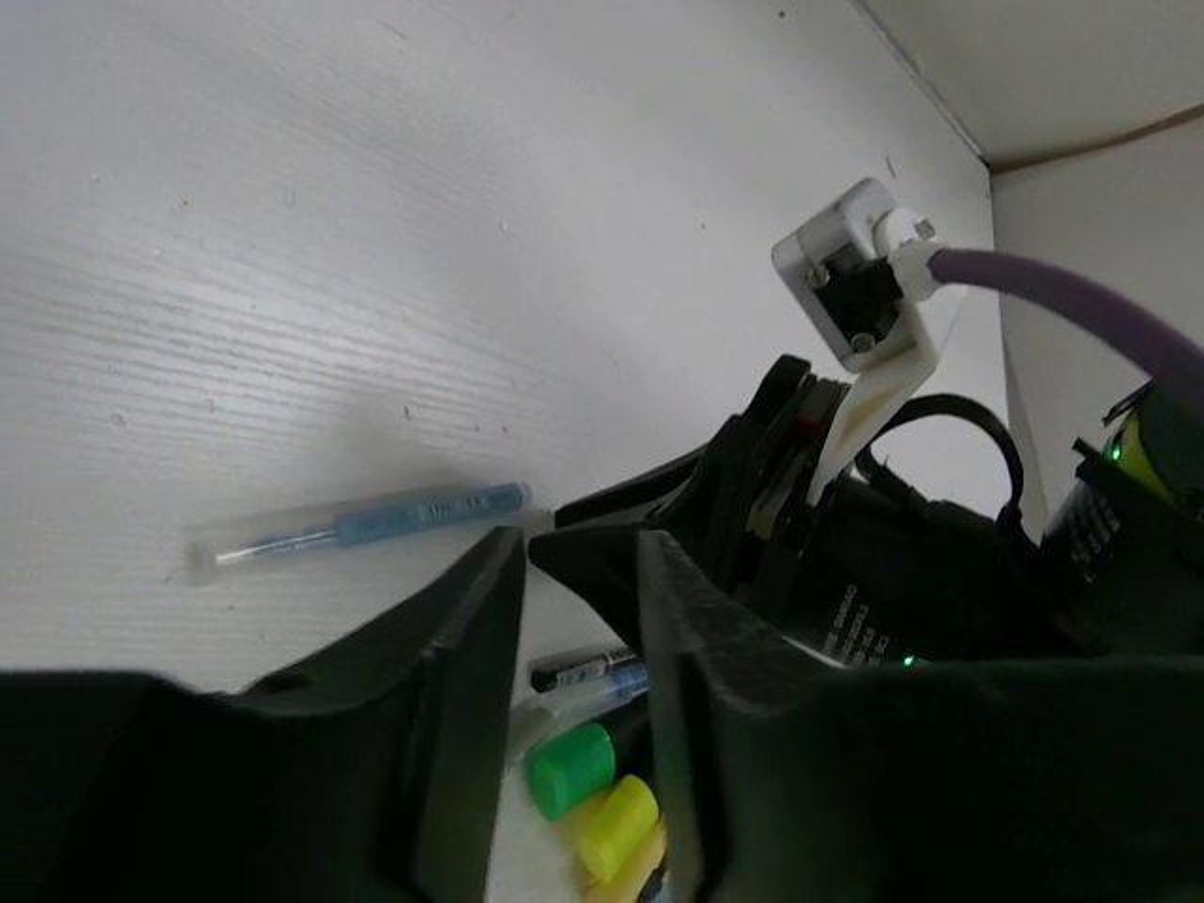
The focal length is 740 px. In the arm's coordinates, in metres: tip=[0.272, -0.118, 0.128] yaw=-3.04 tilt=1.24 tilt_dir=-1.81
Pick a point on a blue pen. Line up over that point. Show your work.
Blue pen: at (222, 546)
Going straight down, the gripper lands at: (322, 570)
Offset right in the picture ≈ -0.032 m
Offset up in the picture ≈ 0.006 m
Picture right, in the arm's axes = (cos(yaw), sin(yaw)) = (cos(-3.04), sin(-3.04)) = (-0.995, -0.101)
Picture up, in the arm's axes = (-sin(yaw), cos(yaw)) = (0.101, -0.995)
Move = offset right * picture right + offset up * picture up = -0.032 * (-0.995, -0.101) + 0.006 * (0.101, -0.995) = (0.032, -0.003) m
Target = tip + move = (0.272, -0.118) + (0.032, -0.003) = (0.304, -0.121) m
Distance to move = sqrt(0.032^2 + (-0.003)^2) = 0.032 m
Lined up to begin with (within 0.02 m)? 0.032 >= 0.02, so no
